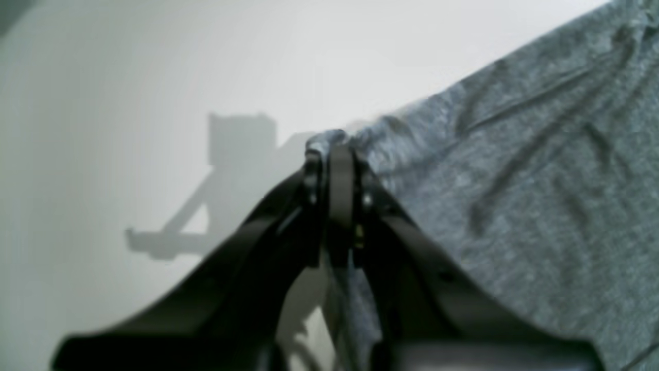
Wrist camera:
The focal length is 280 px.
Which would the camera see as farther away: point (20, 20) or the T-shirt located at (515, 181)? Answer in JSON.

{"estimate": "point (20, 20)"}

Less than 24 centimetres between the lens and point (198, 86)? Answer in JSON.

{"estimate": true}

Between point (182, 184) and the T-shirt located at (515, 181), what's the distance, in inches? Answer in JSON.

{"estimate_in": 7.9}

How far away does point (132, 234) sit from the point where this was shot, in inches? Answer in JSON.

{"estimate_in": 7.2}

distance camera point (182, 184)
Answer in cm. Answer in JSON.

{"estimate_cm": 17.9}

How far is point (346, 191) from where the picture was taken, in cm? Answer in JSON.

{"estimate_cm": 9.7}

